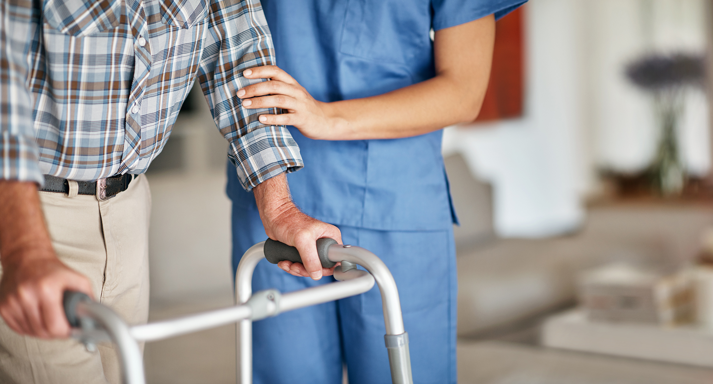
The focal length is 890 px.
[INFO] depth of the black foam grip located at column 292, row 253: 133 centimetres
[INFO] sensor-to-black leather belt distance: 146 centimetres
